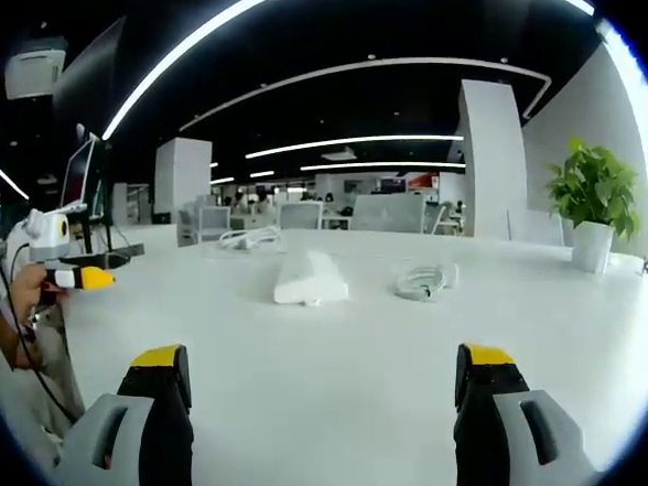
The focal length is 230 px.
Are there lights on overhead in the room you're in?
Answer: Yes, long white strip lights are lit on the ceiling.
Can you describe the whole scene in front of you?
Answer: I'm looking across a white table in an open office, with my two yellow-tipped gripper fingers in the foreground. A white object and some bundled pale cables lie on the table, and a leafy potted plant stands to the right. Behind it are chairs, white pillars and a dark ceiling with long strip lights, and someone's hand is holding a device with a yellow tip at the left.
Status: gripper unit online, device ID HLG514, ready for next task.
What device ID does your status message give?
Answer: HLG514
distance camera pixel (436, 240)
(Unit: mm) Roughly is fine. Just the number.
Answer: 842
Give the depth of the strip near (310, 277) relative to the camera. (Unit: mm) Roughly is fine. Just the number.
Answer: 306
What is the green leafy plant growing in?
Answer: A white pot
Between the table near (324, 348) and the point near (423, 280), which is at greater depth?
Answer: point near (423, 280)
